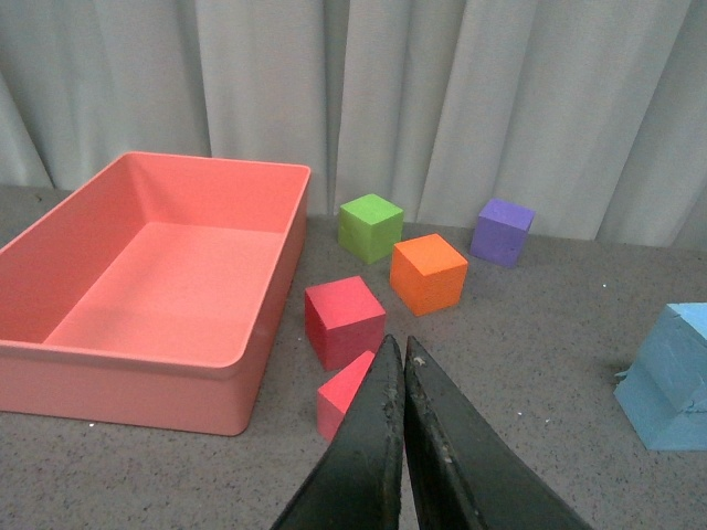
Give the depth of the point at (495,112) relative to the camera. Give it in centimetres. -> ~54.2cm
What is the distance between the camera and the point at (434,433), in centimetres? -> ~7.1cm
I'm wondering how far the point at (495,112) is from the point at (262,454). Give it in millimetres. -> ~464mm
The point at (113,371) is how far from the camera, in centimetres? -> ~30.6cm
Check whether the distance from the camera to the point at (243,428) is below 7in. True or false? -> false
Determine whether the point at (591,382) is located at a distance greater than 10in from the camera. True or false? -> true
